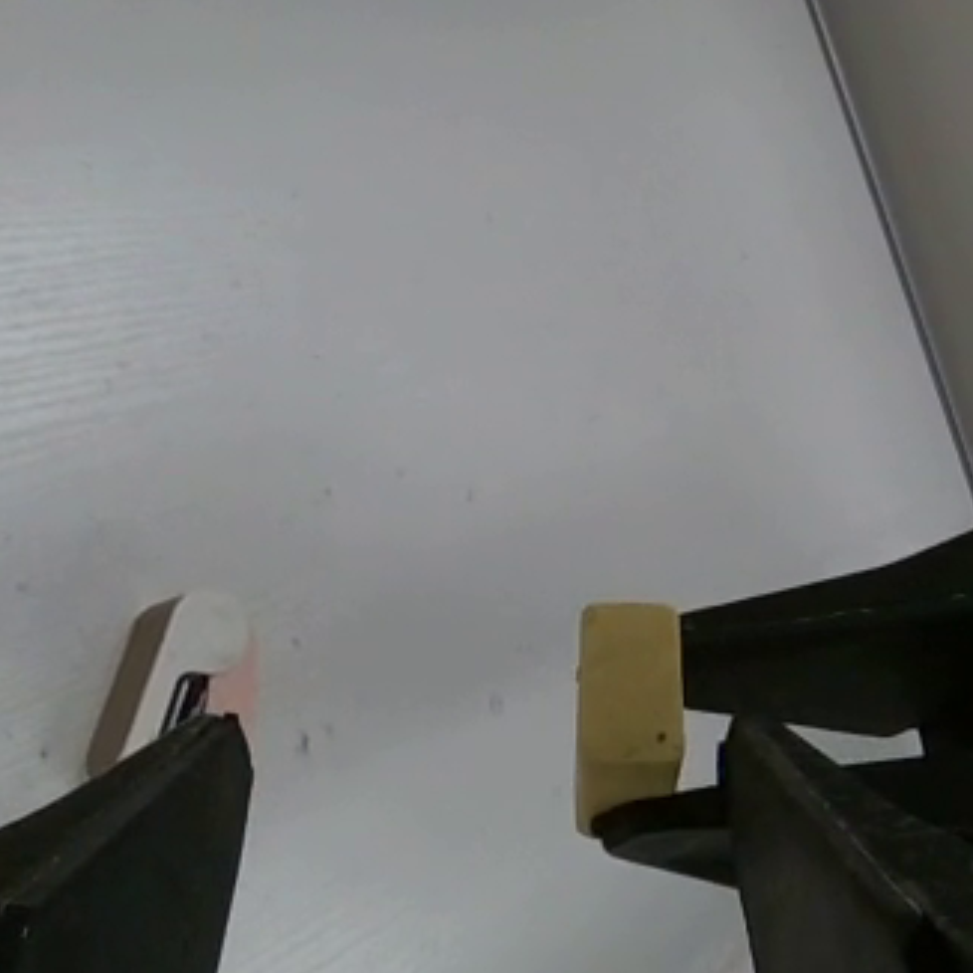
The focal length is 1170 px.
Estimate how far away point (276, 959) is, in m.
0.374
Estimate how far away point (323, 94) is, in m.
0.453
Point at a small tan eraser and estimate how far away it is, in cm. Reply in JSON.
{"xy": [631, 640], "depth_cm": 15.4}
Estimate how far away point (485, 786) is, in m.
0.447
